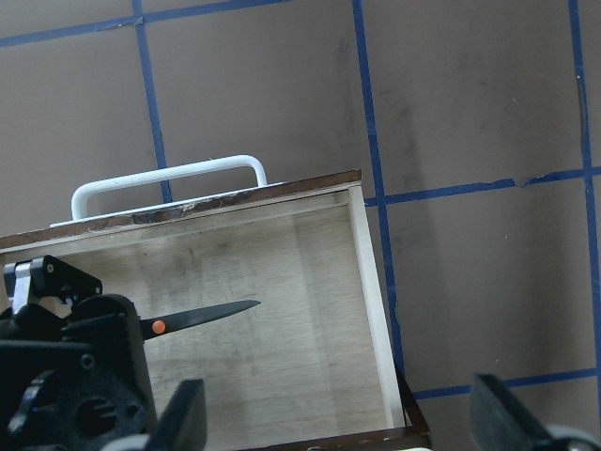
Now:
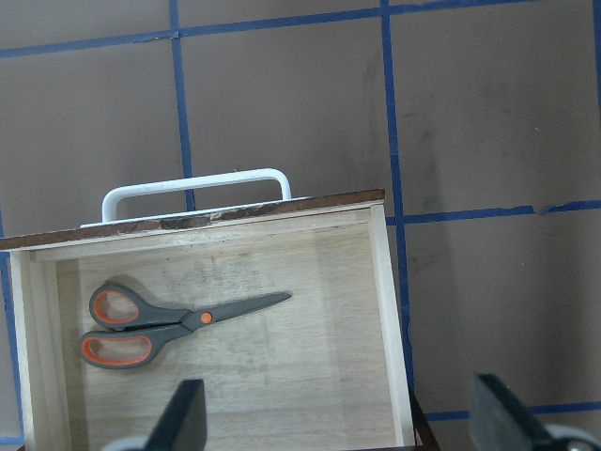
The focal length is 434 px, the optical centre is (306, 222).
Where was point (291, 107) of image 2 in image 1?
[264, 90]
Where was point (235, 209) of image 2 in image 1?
[208, 198]
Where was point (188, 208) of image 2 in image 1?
[164, 199]
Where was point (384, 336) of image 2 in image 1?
[369, 319]
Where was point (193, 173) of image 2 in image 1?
[167, 163]
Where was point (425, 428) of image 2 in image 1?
[415, 408]
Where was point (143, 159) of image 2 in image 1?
[114, 152]
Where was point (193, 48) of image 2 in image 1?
[159, 34]
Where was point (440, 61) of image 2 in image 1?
[414, 35]
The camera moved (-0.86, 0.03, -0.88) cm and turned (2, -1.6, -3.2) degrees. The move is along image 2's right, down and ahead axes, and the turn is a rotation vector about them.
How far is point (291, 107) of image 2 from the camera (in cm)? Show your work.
Same point in image 1: (264, 90)
Lens distortion: small
Without the rotation = (264, 90) rotated by (-2, 1.6, 3.2) degrees = (283, 105)
Shift in x = 283 − 291 = -8 px, too small to triangulate
Estimated depth ≈ 50.5 cm
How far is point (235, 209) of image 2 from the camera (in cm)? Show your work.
Same point in image 1: (208, 198)
Lens distortion: small
Without the rotation = (208, 198) rotated by (-2, 1.6, 3.2) degrees = (222, 208)
Shift in x = 222 − 235 = -13 px
Pixels from centre = 222 − 306 = -84 px
Depth = (focal length × move right − pixels from centre × move ahead) ÷ shift = (434 × (-0.86) − (-84) × (-0.88)) ÷ (-13) = (-373.24 − 73.92) ÷ (-13) = -447.16 ÷ (-13) = 34.4 cm
